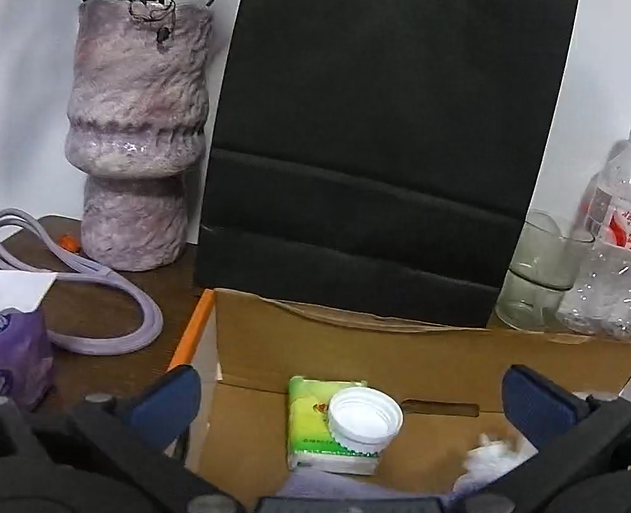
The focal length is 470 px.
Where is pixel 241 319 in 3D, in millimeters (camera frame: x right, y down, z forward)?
(-45, 38, 284)

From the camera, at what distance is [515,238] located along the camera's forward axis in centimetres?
34.5

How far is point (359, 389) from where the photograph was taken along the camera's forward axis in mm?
267

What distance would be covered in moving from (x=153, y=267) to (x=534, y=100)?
355 mm

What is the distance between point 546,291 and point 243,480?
0.34 metres

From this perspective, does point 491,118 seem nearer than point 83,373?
No

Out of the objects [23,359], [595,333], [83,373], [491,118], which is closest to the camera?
[23,359]

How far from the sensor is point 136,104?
342mm

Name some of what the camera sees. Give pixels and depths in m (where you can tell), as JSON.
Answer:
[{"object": "open cardboard box", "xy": [578, 366], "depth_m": 0.294}, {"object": "green tissue pack", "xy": [314, 420], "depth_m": 0.260}, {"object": "black paper bag", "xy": [387, 112], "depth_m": 0.337}, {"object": "white bottle cap", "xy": [365, 421], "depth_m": 0.243}, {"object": "crumpled white scrap", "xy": [489, 458]}]

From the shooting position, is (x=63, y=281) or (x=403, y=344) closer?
(x=403, y=344)

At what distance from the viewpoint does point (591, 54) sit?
0.38m

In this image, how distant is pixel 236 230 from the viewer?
1.249 feet

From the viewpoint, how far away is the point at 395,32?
0.32m

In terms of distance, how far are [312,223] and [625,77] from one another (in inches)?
14.00

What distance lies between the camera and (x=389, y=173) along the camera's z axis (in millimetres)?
352

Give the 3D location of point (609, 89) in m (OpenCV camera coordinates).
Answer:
(0.297, -0.172, 0.394)

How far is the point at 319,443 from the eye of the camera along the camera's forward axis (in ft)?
0.81

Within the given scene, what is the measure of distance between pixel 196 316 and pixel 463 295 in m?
0.23
